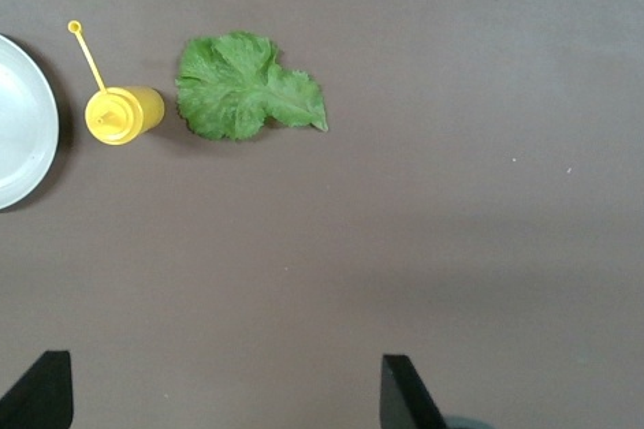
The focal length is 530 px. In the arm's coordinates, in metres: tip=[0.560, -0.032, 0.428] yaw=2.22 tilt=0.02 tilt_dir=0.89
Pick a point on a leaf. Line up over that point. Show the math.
Leaf: pixel (233, 84)
Where the gripper would land: (250, 177)
Gap right in the image ≈ -0.017 m
Gap up in the image ≈ 0.102 m
Image right, in the arm's axes = (cos(yaw), sin(yaw)) = (cos(2.22), sin(2.22)) = (-0.605, 0.797)
Image up, in the arm's axes = (-sin(yaw), cos(yaw)) = (-0.797, -0.605)
Move = gap right × image right + gap up × image up = -0.017 × (-0.605, 0.797) + 0.102 × (-0.797, -0.605) = (-0.071, -0.075) m
Goal = tip + move = (0.560, -0.032) + (-0.071, -0.075) = (0.489, -0.107) m
Length of the move = √((-0.071)² + (-0.075)²) = 0.103 m
Lined up to begin with (within 0.02 m)? 0.103 ≥ 0.02, so no
